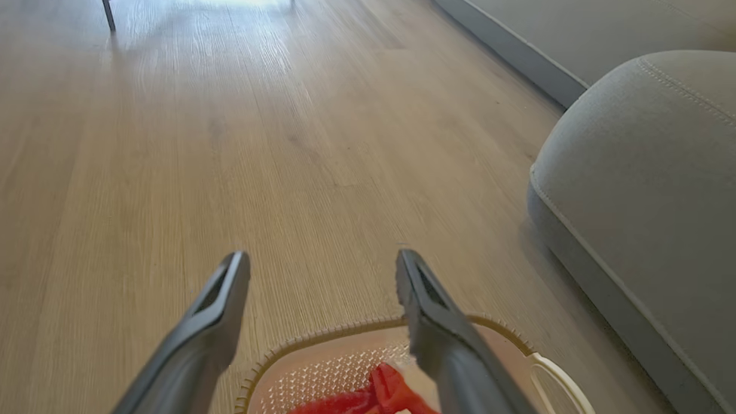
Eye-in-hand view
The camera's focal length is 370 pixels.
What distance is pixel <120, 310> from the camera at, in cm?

about 47.3 centimetres

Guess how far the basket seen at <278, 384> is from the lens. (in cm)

about 34.5 centimetres

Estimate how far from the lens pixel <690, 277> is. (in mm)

about 433 millimetres

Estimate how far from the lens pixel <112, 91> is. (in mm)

about 802 millimetres

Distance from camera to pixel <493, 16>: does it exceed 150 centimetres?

no

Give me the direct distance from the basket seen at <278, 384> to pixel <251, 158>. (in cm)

about 49.5 centimetres

